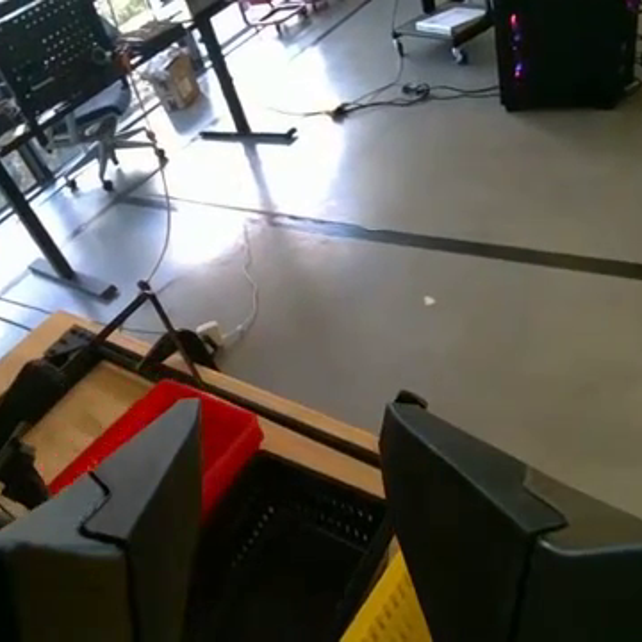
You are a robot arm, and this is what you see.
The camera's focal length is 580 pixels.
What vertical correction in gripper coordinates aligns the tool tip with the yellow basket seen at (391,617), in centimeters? down: 21.2
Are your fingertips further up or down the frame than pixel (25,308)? down
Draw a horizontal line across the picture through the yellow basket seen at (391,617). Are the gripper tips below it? no
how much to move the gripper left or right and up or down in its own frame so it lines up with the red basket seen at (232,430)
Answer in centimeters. left: 1.7, then down: 18.1
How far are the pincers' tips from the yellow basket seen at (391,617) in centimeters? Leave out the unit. 26.9
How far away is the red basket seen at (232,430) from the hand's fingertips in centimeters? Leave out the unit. 35.1
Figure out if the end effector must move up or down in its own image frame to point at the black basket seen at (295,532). down
